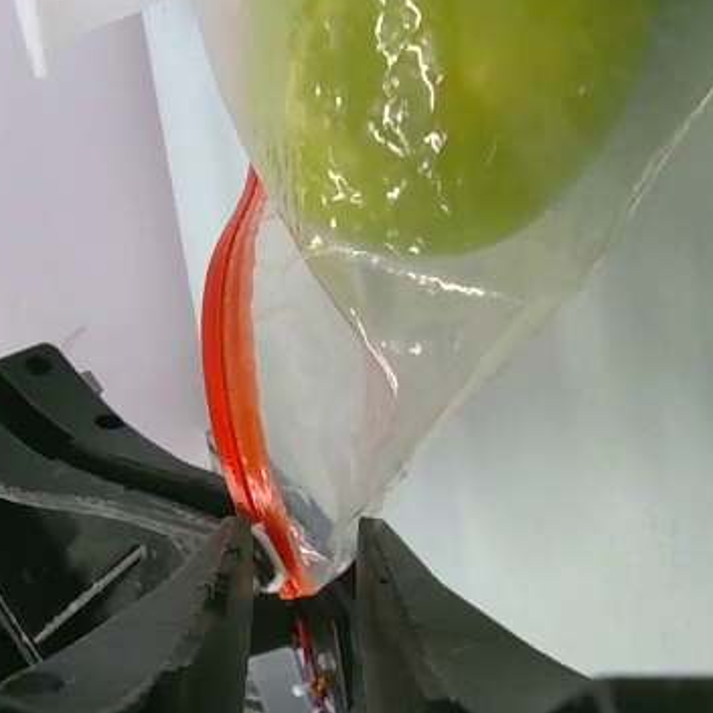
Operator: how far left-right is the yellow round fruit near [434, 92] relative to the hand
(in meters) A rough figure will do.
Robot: Right: 0.02 meters.
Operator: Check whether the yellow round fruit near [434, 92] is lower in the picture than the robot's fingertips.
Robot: No.
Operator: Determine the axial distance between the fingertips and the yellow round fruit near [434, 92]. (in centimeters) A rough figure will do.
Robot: About 4 centimeters.
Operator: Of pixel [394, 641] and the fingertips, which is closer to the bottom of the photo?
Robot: Pixel [394, 641].
